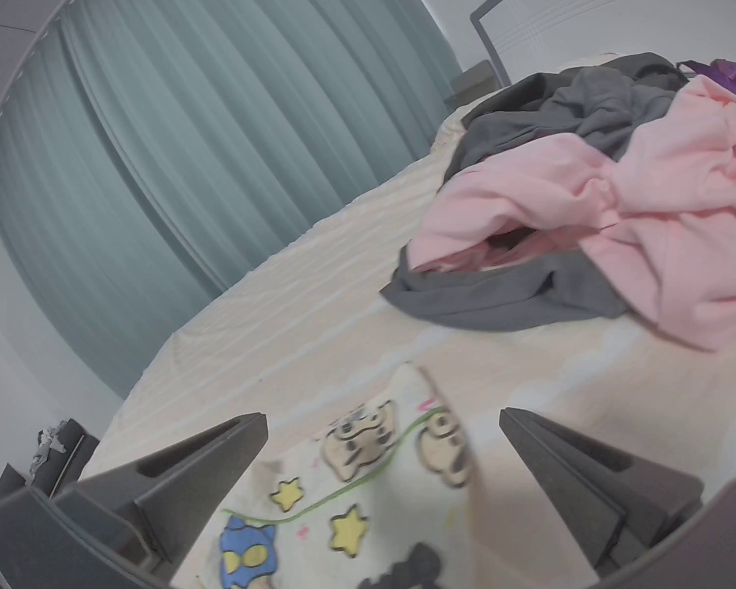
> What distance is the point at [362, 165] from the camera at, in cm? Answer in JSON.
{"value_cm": 117.1}
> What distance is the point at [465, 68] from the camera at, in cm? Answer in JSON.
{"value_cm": 98.7}
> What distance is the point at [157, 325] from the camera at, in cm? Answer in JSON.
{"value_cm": 132.1}
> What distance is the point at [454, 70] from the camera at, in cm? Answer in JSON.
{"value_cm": 104.4}
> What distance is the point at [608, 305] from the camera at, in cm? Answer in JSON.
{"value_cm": 10.0}
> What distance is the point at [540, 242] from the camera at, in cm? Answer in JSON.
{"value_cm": 15.6}
